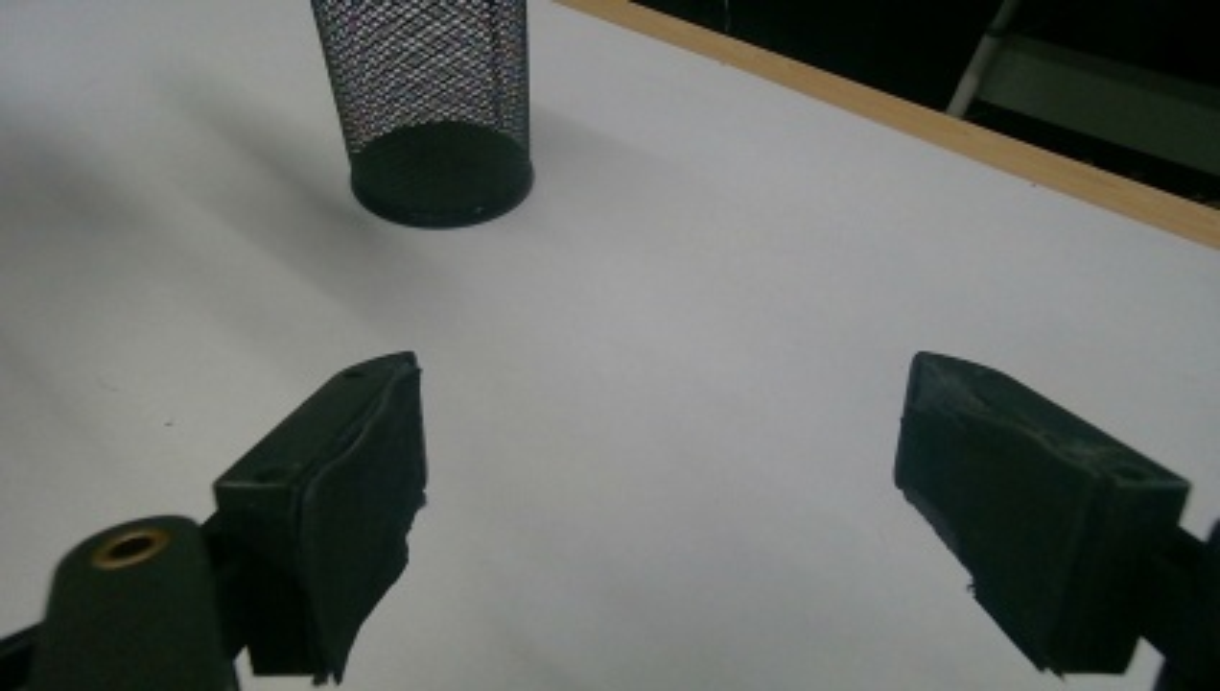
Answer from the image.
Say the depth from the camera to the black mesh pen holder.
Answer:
about 0.230 m
